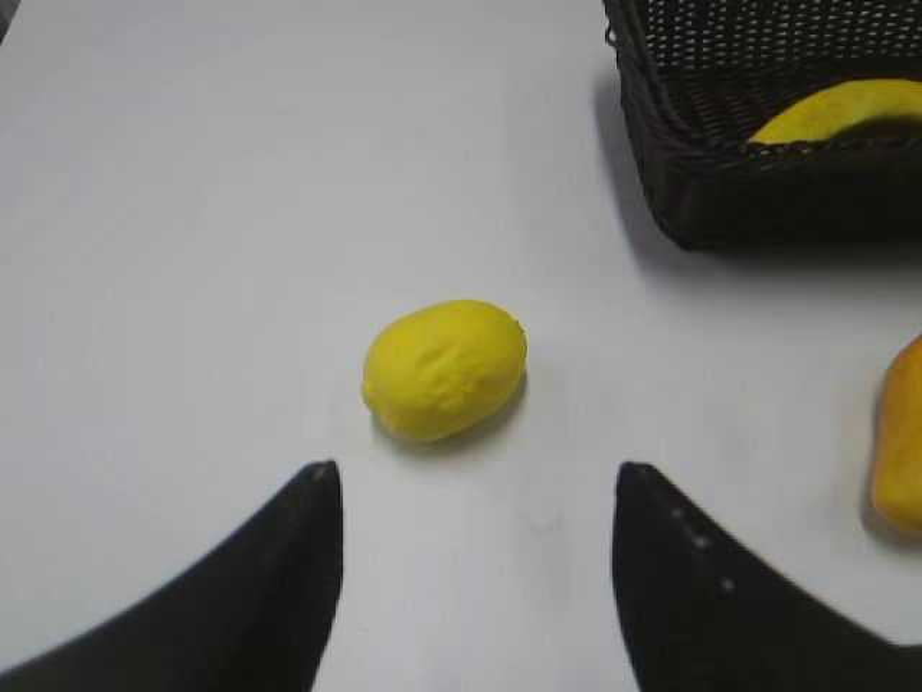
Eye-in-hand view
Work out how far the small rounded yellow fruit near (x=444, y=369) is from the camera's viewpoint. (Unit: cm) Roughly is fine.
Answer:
32
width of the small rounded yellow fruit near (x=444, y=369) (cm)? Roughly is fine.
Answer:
8
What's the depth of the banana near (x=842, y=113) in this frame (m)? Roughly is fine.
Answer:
0.41
